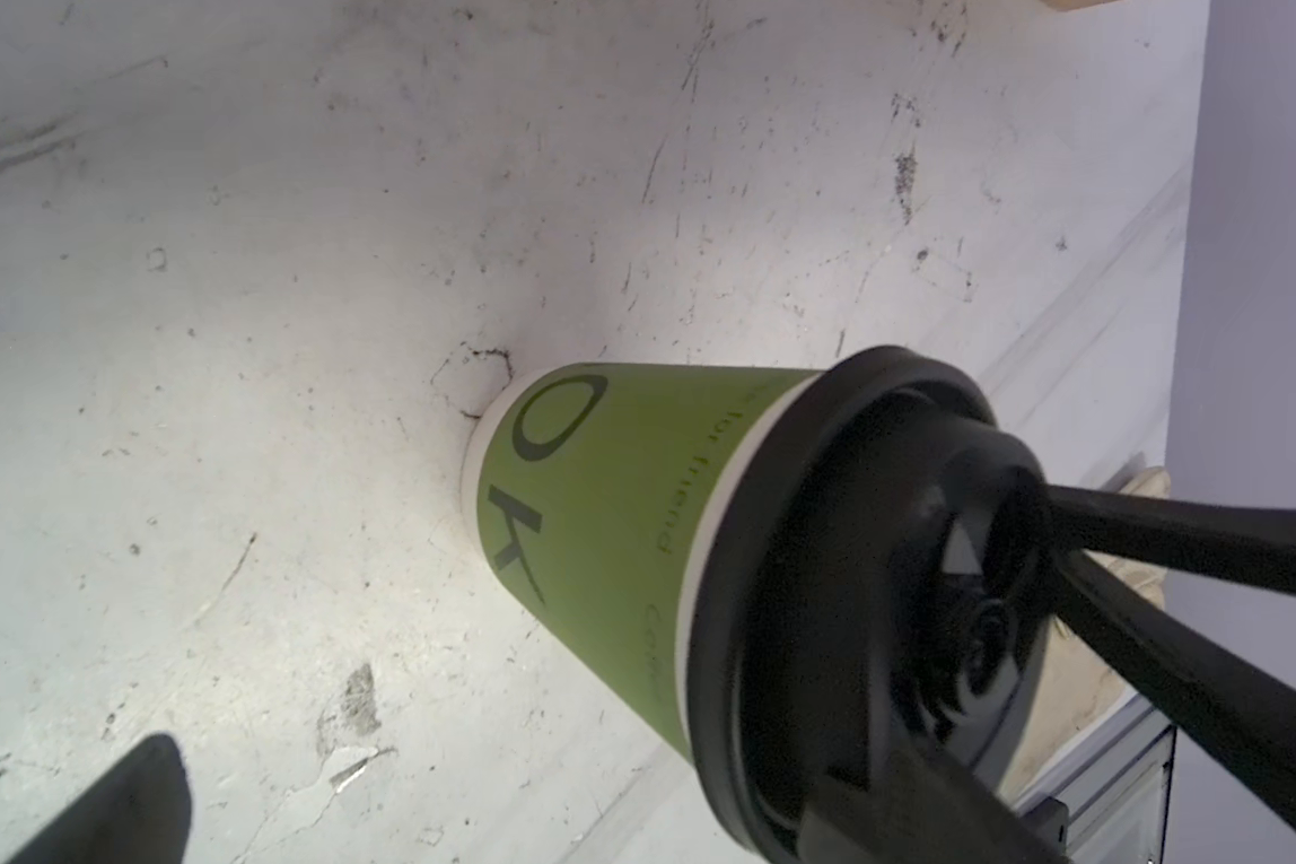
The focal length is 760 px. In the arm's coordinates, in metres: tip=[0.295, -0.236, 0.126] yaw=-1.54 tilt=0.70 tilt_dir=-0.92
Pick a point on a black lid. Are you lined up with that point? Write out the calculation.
Black lid: pixel (832, 598)
Going straight down, the gripper lands at: (276, 545)
Error right in the picture ~ 0.048 m
Error up in the picture ~ 0.014 m (measured in the arm's xy plane; from this camera angle, the point appears below the landing spot)
Picture right, in the arm's axes = (cos(yaw), sin(yaw)) = (cos(-1.54), sin(-1.54)) = (0.031, -1.000)
Picture up, in the arm's axes = (-sin(yaw), cos(yaw)) = (1.000, 0.031)
Move = error right * picture right + error up * picture up = 0.048 * (0.031, -1.000) + 0.014 * (1.000, 0.031) = (0.015, -0.048) m
New position = tip + move = (0.295, -0.236) + (0.015, -0.048) = (0.310, -0.284) m
Length of the move = sqrt(0.015**2 + (-0.048)**2) = 0.050 m
Lined up (within 0.02 m)? 0.050 >= 0.02, so no
